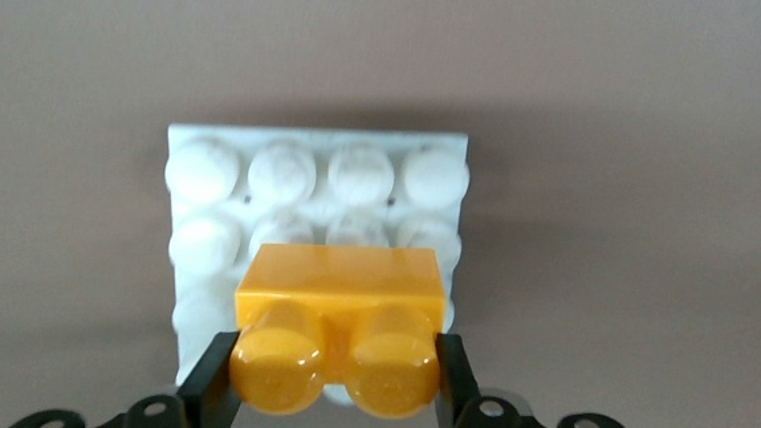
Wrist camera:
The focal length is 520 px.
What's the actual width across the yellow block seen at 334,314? The yellow block seen at 334,314 measures 5.5cm across.
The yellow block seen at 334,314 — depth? The range from the camera to the yellow block seen at 334,314 is 15.2cm.
